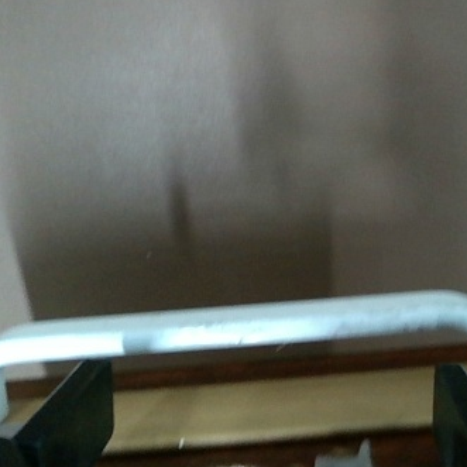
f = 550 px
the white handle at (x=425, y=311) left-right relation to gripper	right
